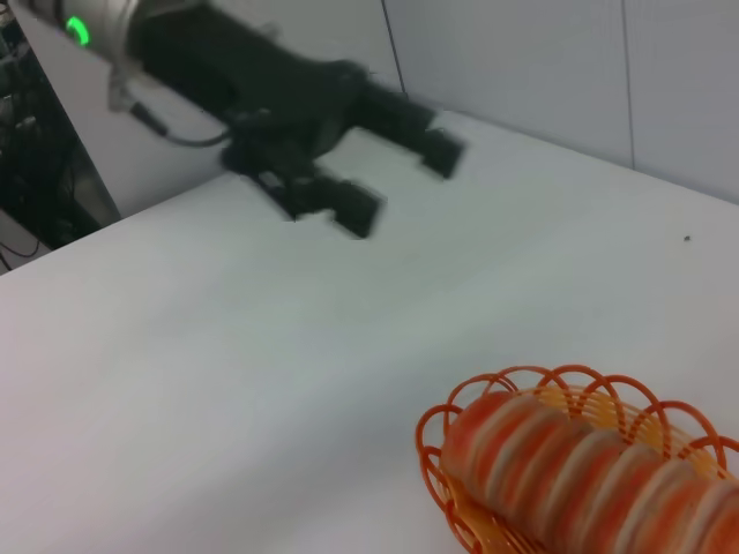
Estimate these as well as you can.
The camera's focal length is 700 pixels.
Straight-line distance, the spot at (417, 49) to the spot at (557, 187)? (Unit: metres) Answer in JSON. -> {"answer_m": 0.322}
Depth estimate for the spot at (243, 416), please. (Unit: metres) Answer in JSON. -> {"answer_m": 0.483}
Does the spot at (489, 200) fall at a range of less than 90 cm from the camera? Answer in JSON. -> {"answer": true}
